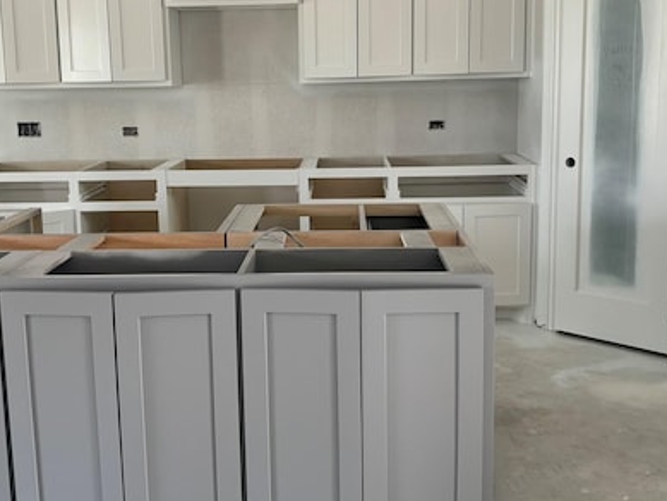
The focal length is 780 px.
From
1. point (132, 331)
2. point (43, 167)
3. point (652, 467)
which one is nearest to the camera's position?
point (132, 331)

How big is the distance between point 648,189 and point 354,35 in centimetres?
170

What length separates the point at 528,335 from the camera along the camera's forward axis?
412cm

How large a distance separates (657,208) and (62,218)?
9.96 feet

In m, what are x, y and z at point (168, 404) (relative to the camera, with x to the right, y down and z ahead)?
(-0.42, 0.39, 1.98)

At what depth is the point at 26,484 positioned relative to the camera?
202cm

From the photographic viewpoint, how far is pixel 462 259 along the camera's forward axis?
2.12 m

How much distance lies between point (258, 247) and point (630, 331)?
90.6 inches

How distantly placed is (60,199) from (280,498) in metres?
3.35

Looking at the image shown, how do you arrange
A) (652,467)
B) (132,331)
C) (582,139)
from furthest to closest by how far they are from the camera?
(582,139), (652,467), (132,331)

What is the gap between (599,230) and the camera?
3.87 metres

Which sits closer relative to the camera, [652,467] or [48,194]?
[652,467]

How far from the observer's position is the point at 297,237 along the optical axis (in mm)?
2482

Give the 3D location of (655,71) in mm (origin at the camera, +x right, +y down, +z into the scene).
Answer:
(1445, -808, 3540)

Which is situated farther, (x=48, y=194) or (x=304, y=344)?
(x=48, y=194)

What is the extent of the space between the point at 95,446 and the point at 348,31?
9.41 feet

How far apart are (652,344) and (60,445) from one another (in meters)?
2.83

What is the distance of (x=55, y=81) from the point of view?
4.30 meters

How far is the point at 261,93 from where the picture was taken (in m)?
4.68

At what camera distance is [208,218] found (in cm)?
485

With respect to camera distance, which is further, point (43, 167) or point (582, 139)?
point (43, 167)

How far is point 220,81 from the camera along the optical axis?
4667 mm

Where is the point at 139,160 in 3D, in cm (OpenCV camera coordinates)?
(-120, -56, 473)
